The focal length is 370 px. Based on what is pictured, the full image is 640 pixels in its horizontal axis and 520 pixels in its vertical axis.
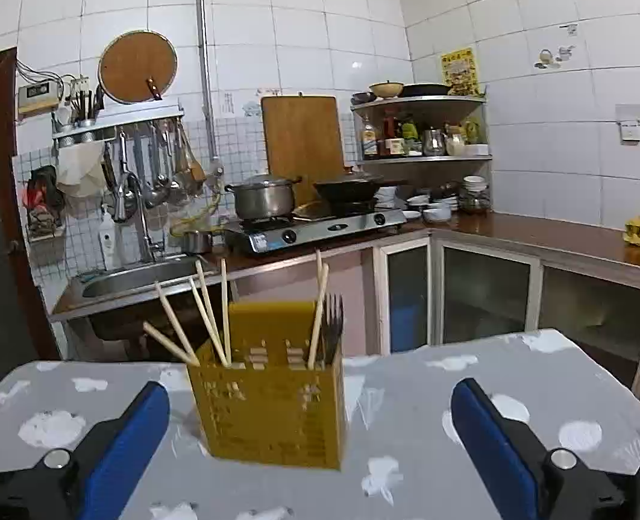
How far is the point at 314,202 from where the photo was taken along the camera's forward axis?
1844 millimetres

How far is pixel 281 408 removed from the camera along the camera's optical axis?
0.342m

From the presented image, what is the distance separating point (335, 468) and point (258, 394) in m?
0.119

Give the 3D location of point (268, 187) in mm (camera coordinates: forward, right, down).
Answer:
(1389, -195, -276)

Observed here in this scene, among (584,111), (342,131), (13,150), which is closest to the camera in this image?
(13,150)

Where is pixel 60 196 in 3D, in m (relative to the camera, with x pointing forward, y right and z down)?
(1.227, -1.050, -0.273)

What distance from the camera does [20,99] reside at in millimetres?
1093

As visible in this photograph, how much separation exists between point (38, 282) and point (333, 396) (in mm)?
1596

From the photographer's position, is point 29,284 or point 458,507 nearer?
point 458,507

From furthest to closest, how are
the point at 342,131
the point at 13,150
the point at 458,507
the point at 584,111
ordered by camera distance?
the point at 342,131
the point at 584,111
the point at 13,150
the point at 458,507

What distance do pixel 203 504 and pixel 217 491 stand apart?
24 mm

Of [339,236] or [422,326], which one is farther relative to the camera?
[422,326]

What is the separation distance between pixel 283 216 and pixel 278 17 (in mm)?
1146

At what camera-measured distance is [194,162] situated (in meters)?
1.542

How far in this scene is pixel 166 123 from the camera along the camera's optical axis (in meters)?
1.456

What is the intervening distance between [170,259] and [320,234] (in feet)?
2.094

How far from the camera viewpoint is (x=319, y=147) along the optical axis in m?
1.877

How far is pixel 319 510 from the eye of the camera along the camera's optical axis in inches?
11.57

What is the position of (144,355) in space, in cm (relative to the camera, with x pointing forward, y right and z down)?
(152.3, -80.2, 43.0)

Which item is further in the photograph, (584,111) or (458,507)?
(584,111)

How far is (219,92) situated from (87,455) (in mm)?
1795

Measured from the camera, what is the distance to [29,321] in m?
1.301

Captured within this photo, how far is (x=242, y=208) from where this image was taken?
1.432 metres
